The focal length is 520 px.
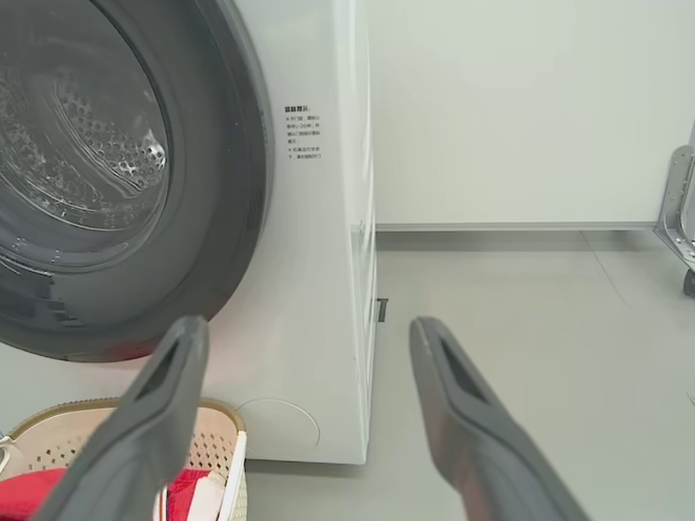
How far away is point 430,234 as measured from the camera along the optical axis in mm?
1225

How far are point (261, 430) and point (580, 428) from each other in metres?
0.415

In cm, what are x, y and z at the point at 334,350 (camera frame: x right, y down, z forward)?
(-1.3, 9.1, 52.3)

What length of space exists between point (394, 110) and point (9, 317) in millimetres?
735

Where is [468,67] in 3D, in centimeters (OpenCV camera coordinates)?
(20.6, -33.3, 93.7)

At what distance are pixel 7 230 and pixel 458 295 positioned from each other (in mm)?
744

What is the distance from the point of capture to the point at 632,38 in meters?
0.895

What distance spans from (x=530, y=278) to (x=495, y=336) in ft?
0.691

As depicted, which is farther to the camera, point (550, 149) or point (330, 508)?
point (550, 149)

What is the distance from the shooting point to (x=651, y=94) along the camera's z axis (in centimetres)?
93.9

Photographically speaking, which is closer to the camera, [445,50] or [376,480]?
[376,480]

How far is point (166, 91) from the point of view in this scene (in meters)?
0.385

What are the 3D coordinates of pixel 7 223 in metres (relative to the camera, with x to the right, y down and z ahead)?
(-0.359, -0.041, 0.513)

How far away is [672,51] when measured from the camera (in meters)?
0.901

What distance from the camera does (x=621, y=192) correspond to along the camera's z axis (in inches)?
40.81

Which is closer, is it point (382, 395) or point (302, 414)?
point (302, 414)

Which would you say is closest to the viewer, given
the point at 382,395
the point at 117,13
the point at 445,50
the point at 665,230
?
the point at 117,13

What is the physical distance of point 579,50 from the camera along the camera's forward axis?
0.910 metres

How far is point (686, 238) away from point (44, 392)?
1.097 m

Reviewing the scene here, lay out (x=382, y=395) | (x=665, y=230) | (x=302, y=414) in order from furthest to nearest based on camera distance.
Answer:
(x=665, y=230), (x=382, y=395), (x=302, y=414)

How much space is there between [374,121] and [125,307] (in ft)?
2.176

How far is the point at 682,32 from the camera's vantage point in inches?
34.79

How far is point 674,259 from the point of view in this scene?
108.2 cm
